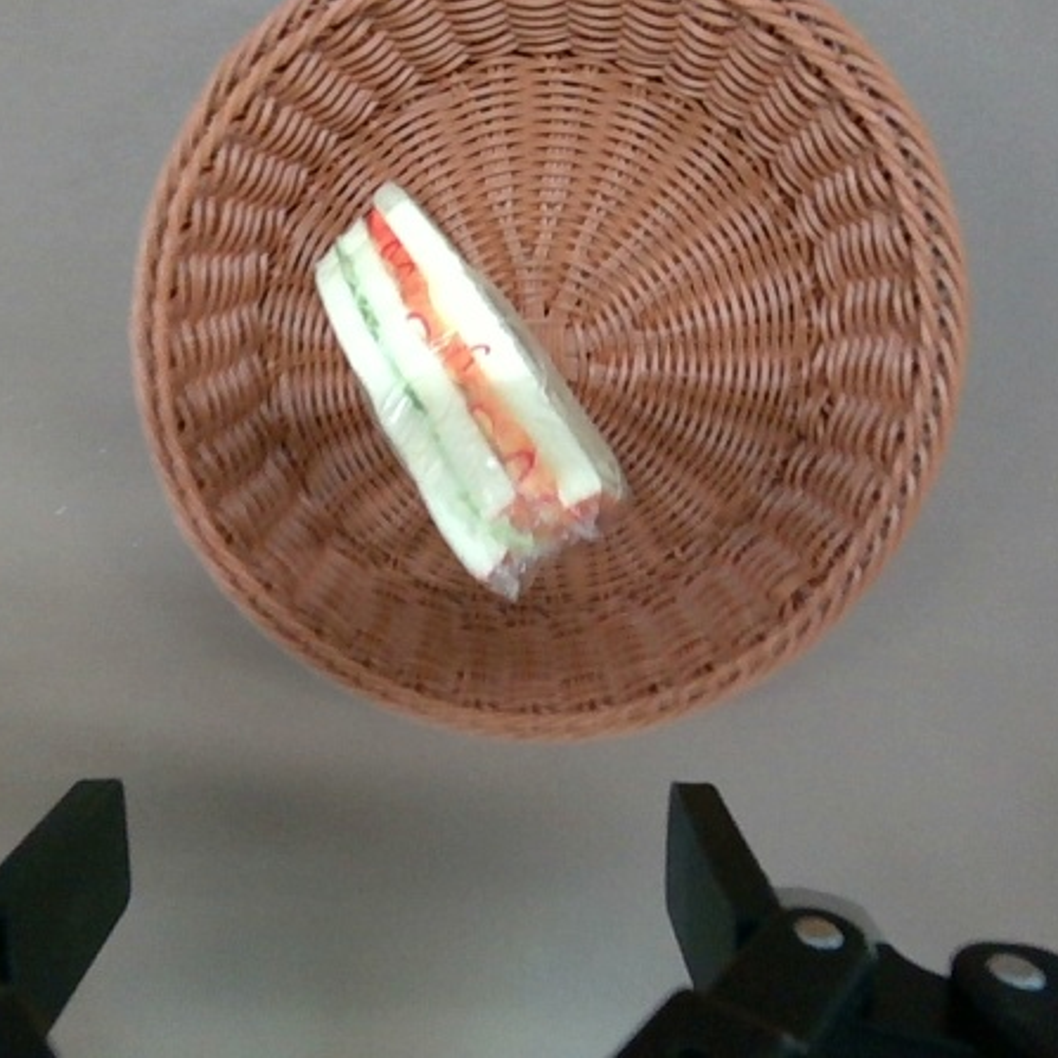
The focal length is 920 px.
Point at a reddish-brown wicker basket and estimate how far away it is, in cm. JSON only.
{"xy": [775, 278], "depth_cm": 35.0}
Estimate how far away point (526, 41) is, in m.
0.327
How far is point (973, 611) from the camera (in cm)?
39.8
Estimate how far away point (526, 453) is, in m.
0.267
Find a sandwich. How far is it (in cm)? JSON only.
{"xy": [467, 396], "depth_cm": 28.0}
